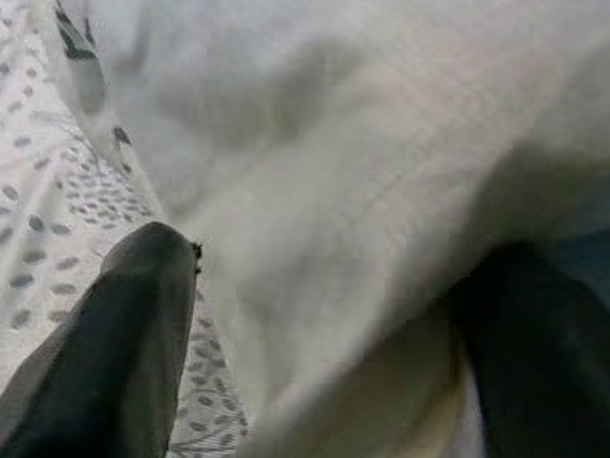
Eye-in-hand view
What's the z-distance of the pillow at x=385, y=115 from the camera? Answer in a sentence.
It's roughly 2.8 in from the lens.
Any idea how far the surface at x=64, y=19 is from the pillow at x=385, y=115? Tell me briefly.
approx 7.0 in
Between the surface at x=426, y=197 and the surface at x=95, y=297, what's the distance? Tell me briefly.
1.8 in
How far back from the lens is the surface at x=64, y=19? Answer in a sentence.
Its depth is about 7.9 in.
